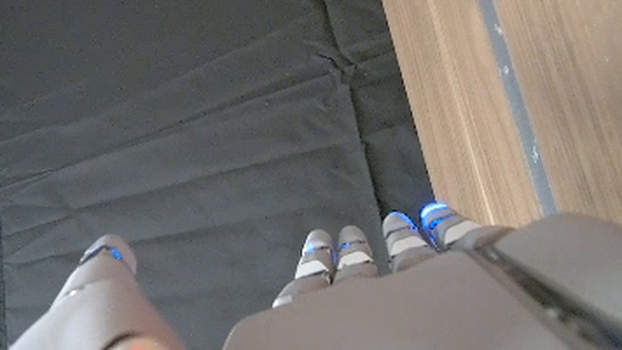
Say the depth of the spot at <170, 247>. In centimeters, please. The depth is 67.5 centimetres.
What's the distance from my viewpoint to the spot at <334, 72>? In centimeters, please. 64.0 centimetres, roughly.
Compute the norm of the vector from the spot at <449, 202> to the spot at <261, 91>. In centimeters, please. It's about 34.9 centimetres.
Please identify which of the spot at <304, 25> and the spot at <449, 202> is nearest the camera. The spot at <449, 202> is closest.
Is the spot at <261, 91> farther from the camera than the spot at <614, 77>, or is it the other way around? It would be the spot at <261, 91>.
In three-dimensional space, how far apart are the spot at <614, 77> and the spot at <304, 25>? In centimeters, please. Somewhere around 52.6 centimetres.
